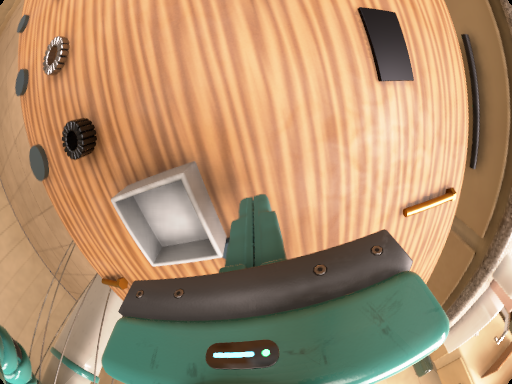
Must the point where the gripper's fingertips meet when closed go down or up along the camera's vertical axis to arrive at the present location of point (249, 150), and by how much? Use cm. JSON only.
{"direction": "up", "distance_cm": 4.9}

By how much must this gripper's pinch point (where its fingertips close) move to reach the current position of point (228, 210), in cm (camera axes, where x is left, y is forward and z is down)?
(2.8, 4.0, 0.7)

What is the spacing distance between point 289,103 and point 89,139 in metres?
0.20

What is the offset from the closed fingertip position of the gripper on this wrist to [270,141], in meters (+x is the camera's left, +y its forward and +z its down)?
(-0.013, 0.011, -0.056)

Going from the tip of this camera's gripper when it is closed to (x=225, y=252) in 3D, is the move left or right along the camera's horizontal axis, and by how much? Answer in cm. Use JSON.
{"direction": "left", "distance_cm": 3.4}

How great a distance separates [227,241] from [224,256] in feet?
0.07

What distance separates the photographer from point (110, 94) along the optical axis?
136mm

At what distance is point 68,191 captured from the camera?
179 millimetres

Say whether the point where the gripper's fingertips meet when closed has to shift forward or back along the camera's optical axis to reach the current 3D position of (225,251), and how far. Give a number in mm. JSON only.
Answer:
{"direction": "forward", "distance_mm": 51}

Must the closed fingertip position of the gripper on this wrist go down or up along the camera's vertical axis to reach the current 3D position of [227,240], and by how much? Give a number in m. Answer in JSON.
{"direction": "down", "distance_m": 0.041}

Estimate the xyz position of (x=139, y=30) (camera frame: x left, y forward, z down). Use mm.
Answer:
(111, 111, -154)

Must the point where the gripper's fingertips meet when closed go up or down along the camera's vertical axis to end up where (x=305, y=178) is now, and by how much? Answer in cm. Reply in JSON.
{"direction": "up", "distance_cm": 2.5}

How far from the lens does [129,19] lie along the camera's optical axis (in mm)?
103

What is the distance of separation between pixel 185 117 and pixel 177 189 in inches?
2.75

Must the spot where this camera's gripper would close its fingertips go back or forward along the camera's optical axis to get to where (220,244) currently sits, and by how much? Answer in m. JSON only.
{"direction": "forward", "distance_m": 0.026}

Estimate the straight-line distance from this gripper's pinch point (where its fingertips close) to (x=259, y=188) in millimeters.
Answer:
34

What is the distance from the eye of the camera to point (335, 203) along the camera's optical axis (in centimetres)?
19.1

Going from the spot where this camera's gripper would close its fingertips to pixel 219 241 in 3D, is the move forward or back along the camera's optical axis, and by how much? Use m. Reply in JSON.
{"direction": "forward", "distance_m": 0.025}

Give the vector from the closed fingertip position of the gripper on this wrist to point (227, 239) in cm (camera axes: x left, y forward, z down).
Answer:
(3.2, 5.2, 4.1)

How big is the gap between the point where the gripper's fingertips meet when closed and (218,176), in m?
0.05
